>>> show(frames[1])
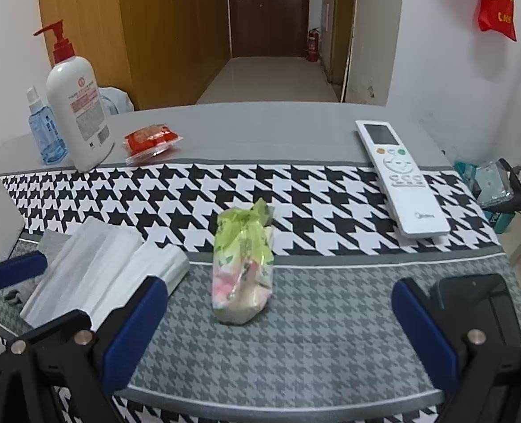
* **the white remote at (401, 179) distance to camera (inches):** 9.3
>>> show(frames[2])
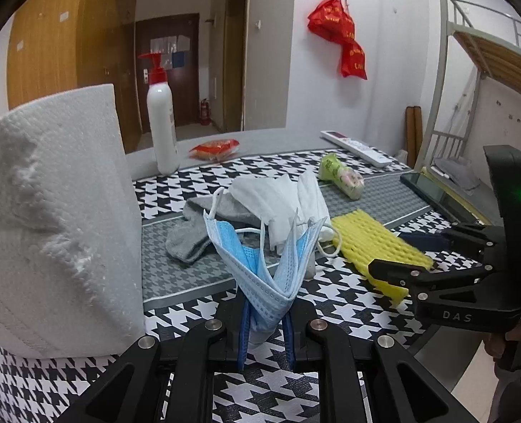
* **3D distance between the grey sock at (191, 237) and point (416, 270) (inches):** 7.7
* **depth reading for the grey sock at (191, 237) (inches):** 7.8
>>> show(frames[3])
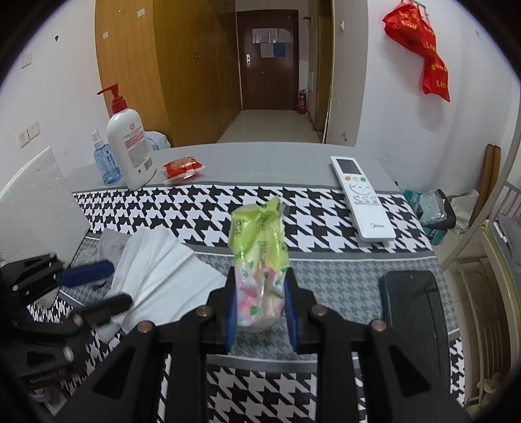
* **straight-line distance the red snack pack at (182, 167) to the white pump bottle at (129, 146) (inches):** 4.2
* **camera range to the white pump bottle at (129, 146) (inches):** 10.4
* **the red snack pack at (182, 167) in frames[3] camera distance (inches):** 12.0
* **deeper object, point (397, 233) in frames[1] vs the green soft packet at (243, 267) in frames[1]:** point (397, 233) in frames[1]
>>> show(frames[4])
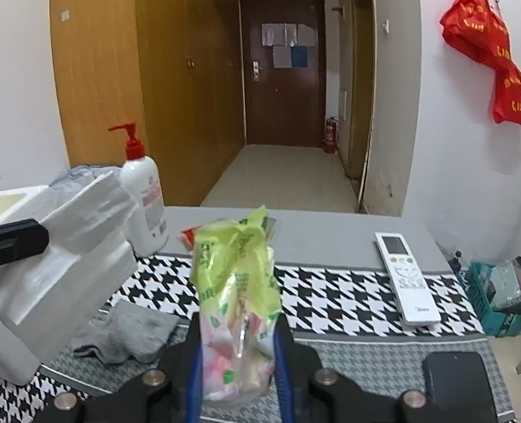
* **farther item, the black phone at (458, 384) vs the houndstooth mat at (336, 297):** houndstooth mat
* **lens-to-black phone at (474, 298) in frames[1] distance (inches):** 5.8
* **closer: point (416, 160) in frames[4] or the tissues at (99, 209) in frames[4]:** tissues at (99, 209) in frames[4]
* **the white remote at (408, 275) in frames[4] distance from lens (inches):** 13.8
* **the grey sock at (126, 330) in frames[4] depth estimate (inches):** 10.7
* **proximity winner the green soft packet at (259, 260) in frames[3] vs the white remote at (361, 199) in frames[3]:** green soft packet
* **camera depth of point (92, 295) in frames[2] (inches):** 3.1
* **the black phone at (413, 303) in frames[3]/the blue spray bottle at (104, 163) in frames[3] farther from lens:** blue spray bottle
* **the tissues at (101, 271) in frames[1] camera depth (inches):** 7.0
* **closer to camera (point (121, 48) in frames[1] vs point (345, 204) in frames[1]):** point (345, 204) in frames[1]
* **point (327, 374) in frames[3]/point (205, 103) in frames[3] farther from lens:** point (205, 103) in frames[3]
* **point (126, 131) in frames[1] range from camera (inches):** 14.7
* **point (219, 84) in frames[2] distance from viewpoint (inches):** 102.9
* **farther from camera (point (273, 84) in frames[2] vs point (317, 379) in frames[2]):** point (273, 84) in frames[2]
